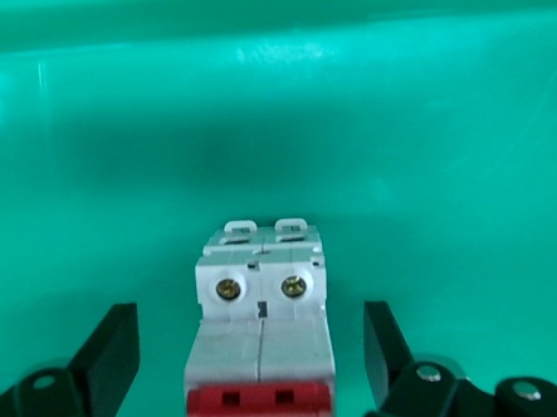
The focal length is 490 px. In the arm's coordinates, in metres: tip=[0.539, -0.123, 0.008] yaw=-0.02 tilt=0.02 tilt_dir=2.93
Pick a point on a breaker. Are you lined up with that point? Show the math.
Breaker: pixel (258, 341)
Spot straight below the gripper: (250, 319)
Gap right in the image ~ 0.005 m
Gap up in the image ~ 0.011 m, ignoring height (the point only appears below the landing spot because of the viewpoint)
Image right, in the arm's axes = (cos(yaw), sin(yaw)) = (cos(-0.02), sin(-0.02)) = (1.000, -0.020)
Image up, in the arm's axes = (-sin(yaw), cos(yaw)) = (0.020, 1.000)
Move = gap right * image right + gap up * image up = 0.005 * (1.000, -0.020) + 0.011 * (0.020, 1.000) = (0.005, 0.011) m
Target = tip + move = (0.539, -0.123) + (0.005, 0.011) = (0.544, -0.112) m
Distance to move = sqrt(0.005**2 + 0.011**2) = 0.012 m
Lined up (within 0.02 m)? 0.012 < 0.02, so yes
